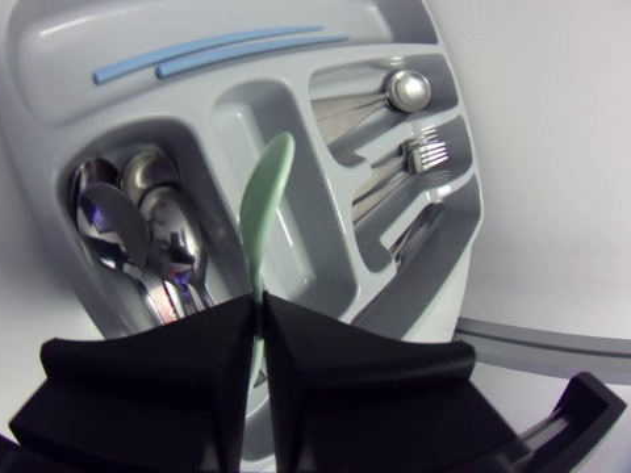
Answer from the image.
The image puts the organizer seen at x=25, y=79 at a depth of 6.9 centimeters.
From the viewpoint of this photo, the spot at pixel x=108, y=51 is 9.8 centimeters away.
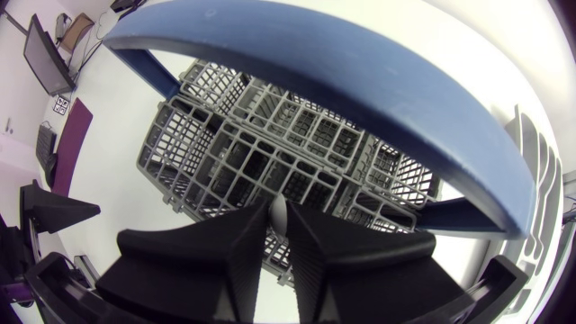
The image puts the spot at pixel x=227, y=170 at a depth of 13.8 centimeters.
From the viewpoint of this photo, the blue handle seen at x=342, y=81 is 2.7 centimeters away.
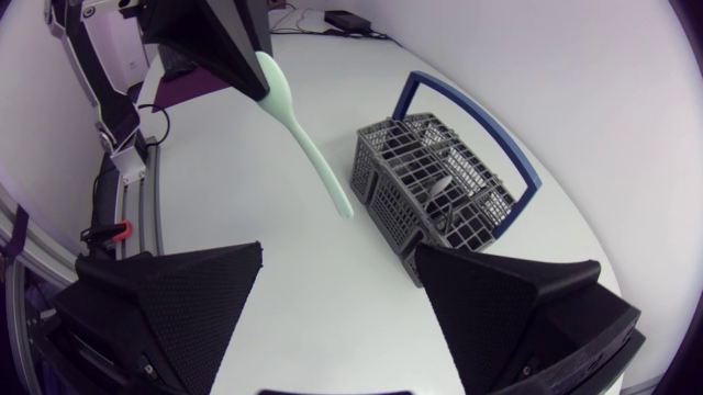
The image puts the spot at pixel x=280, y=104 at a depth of 11.9 centimeters.
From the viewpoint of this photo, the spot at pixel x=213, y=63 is 10.0 centimeters away.
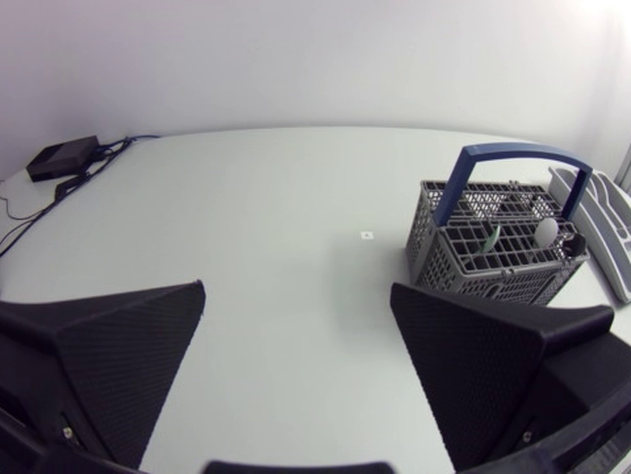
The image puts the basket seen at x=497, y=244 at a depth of 27.8 centimeters.
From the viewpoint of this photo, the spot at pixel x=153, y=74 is 57.2 centimeters away.
